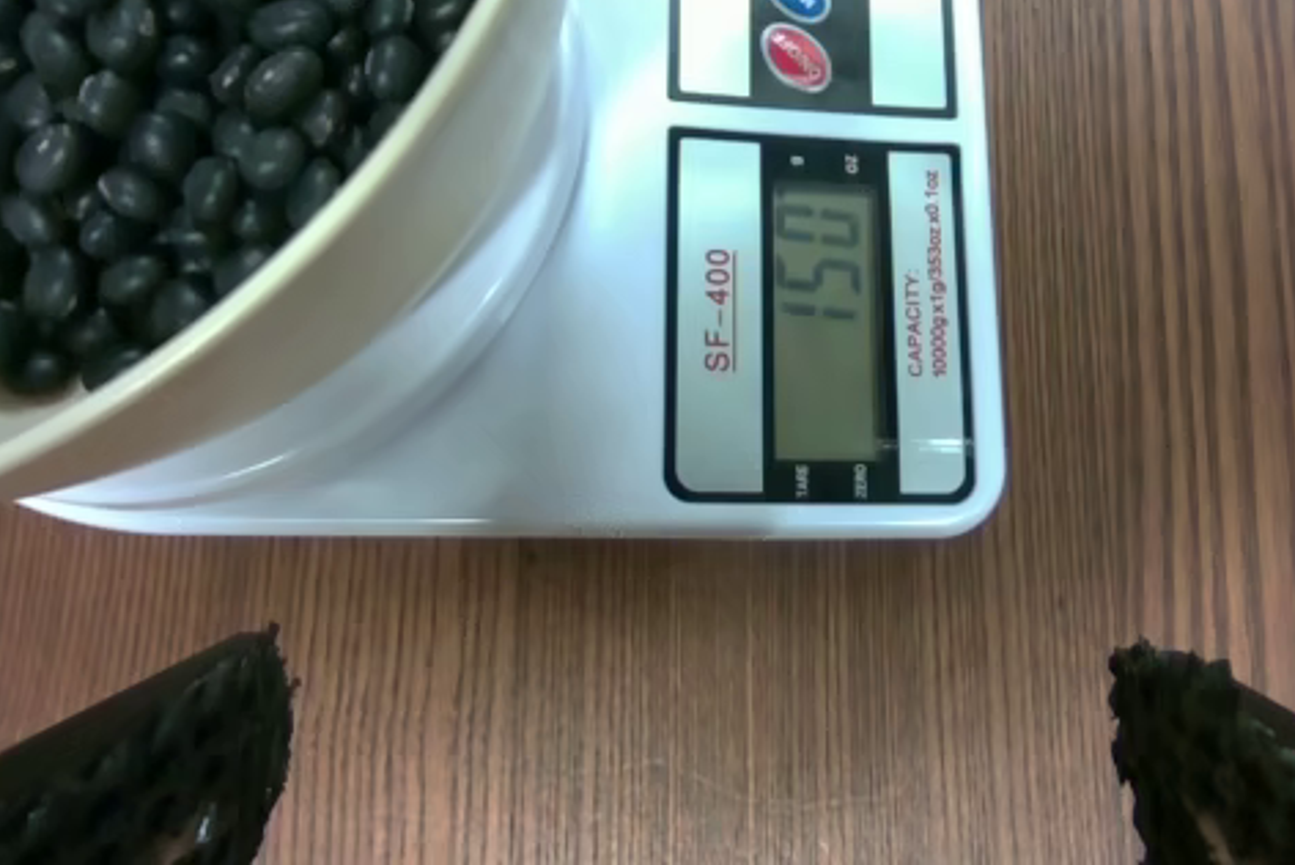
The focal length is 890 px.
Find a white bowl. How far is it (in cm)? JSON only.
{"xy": [443, 168], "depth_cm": 8.4}
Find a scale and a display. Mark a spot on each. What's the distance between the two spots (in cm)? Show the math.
Scale: at (695, 361), depth: about 15.6 cm
Display: at (821, 215), depth: about 16.4 cm
Gap across the image: about 3.5 cm
Depth gap = 16.4 - 15.6 = 0.8 cm
Distance = sqrt(gap across the image^2 + depth gap^2) = sqrt(3.5^2 + 0.8^2) = 3.6 cm
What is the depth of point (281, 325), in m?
0.078
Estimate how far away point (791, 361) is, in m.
0.159
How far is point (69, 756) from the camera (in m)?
0.066
